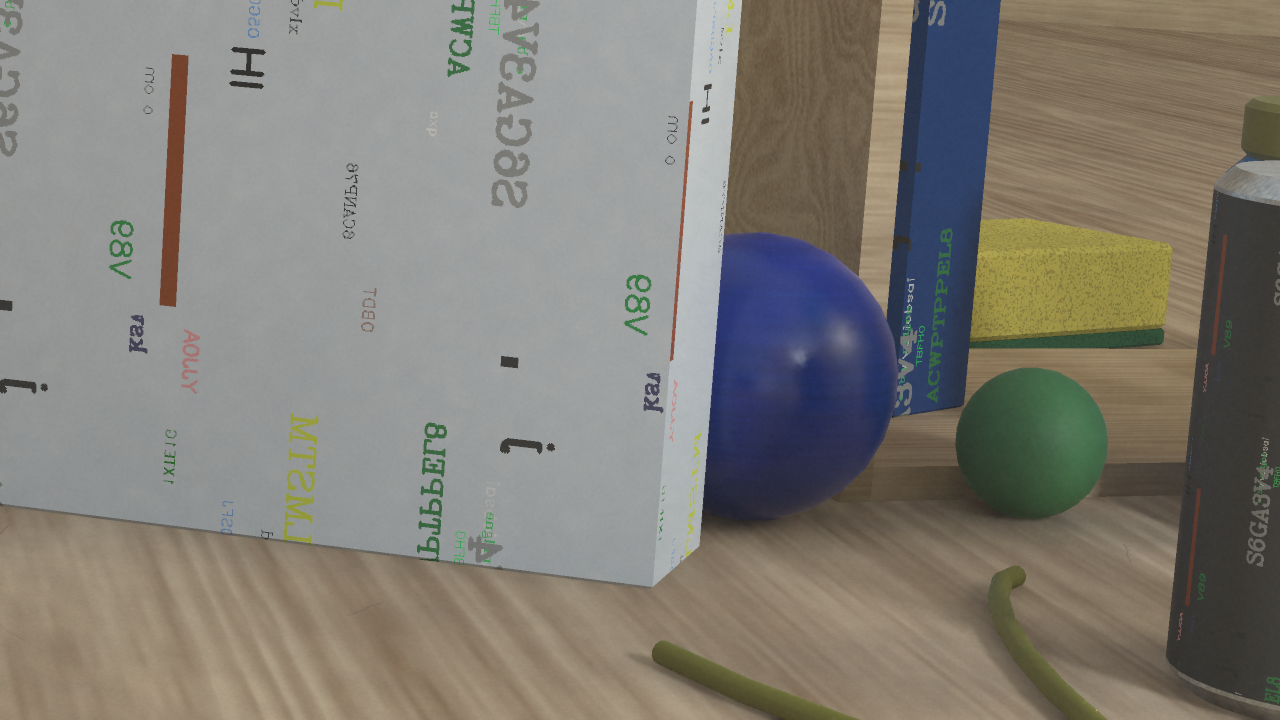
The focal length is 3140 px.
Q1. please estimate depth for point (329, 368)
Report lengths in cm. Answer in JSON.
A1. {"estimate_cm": 72.5}

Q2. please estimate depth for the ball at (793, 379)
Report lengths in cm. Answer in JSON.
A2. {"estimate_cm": 76.0}

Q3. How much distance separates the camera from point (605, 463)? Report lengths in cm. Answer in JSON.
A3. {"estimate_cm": 71.2}

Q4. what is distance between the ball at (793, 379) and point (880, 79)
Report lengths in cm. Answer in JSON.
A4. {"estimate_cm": 9.7}

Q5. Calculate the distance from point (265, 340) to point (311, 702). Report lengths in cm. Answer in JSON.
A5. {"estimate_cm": 14.7}

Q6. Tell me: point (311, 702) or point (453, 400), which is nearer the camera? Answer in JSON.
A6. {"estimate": "point (311, 702)"}

